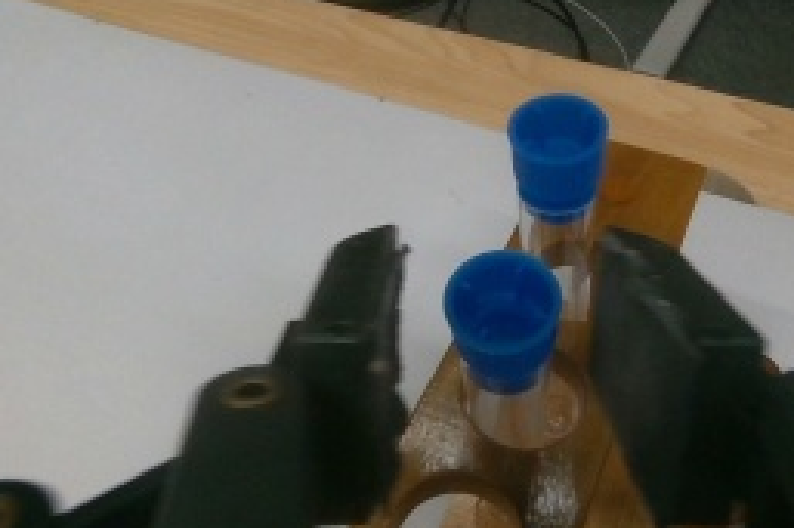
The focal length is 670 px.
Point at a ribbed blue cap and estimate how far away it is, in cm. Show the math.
Pixel: (502, 301)
Opposite edges: (455, 340), (559, 301)
Size in the image = sqrt((559 - 455)**2 + (340 - 301)**2) = 111 px
Real size ~ 1.3 cm
Depth = focal length * real size / size in the image = 670 * 1.3 / 111 = 7.8 cm
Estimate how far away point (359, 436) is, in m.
0.078
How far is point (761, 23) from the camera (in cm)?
146.6
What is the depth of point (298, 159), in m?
0.303
